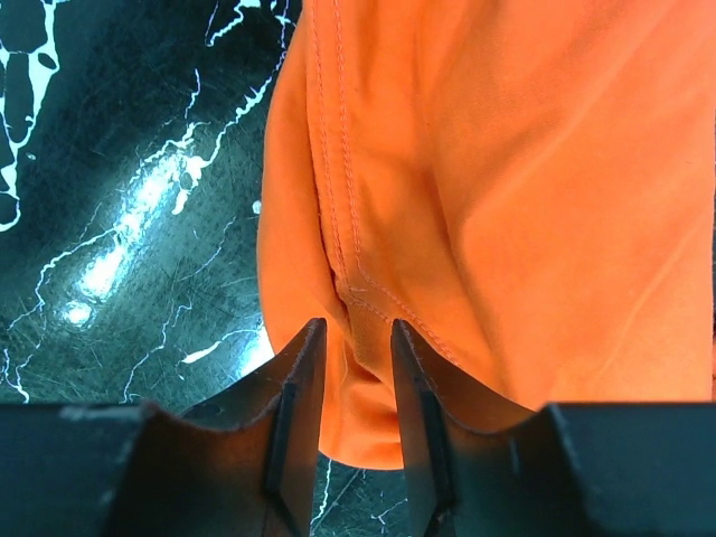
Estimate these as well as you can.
In terms of depth, which comes first from the camera: the point at 653,345 or the point at 384,406? the point at 653,345
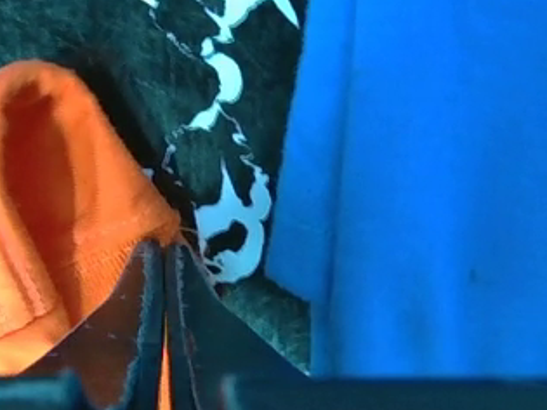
In terms of depth, which comes first from the camera: the point at 457,292 or the point at 209,310? the point at 209,310
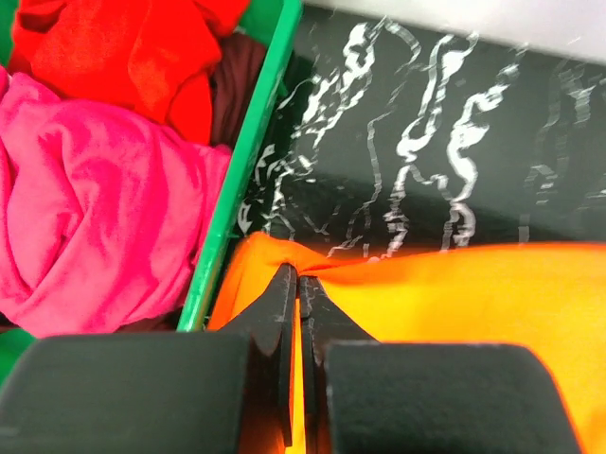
In terms of depth, which comes first from the camera: the point at 276,149 or the point at 152,110? the point at 152,110
